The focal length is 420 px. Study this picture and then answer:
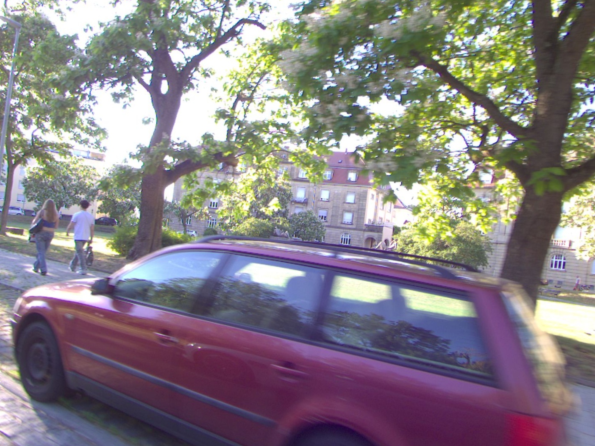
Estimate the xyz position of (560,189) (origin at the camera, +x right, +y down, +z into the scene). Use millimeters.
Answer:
(3617, -431, 5773)

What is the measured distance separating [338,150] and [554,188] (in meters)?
3.98

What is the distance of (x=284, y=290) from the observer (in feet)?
11.2

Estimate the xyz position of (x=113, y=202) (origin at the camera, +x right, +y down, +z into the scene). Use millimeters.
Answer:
(-29754, -3158, 67994)

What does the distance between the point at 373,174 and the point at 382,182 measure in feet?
1.24

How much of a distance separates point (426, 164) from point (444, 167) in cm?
148

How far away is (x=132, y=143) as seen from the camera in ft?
40.2

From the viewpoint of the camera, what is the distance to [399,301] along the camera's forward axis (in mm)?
2881

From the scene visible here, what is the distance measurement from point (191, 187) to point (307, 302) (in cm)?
1121

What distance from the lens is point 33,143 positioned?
58.5 ft

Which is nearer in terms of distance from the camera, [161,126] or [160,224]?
[161,126]

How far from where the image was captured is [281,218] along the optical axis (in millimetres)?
72234

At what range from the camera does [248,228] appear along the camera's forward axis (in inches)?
2215

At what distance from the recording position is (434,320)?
10.6 feet

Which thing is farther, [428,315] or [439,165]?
[439,165]

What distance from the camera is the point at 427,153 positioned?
20.5 feet

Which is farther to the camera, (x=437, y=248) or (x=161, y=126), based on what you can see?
(x=437, y=248)

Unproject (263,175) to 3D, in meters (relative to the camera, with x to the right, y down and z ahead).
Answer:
(-1.31, -1.75, 16.07)

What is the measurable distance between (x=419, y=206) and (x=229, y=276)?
10.4 m

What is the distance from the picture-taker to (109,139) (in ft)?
65.3

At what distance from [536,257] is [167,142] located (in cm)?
924

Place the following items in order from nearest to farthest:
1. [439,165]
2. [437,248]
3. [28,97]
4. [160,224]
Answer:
[439,165] < [160,224] < [28,97] < [437,248]

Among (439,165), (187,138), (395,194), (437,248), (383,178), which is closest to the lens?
(383,178)
